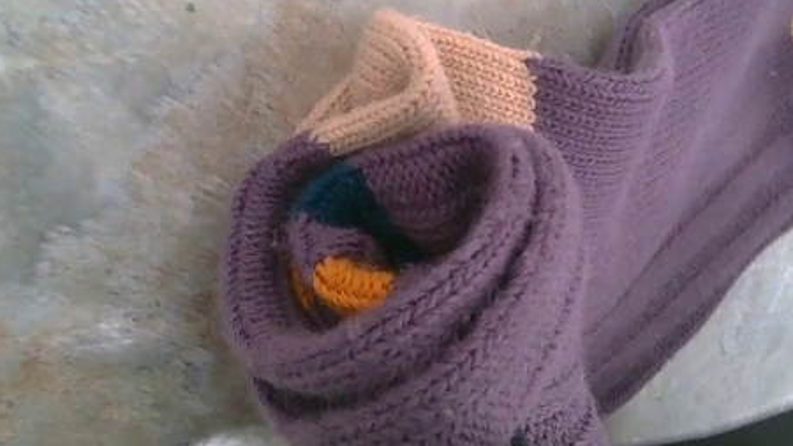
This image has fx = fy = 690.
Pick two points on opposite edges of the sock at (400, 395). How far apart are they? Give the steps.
Actual size: about 3.6 cm
Opposite edges: (282, 435), (579, 336)
Apparent size = sqrt((579 - 282)^2 + (435 - 336)^2) = 313 px
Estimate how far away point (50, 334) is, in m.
0.079
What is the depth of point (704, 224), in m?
0.153
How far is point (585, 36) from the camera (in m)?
0.132
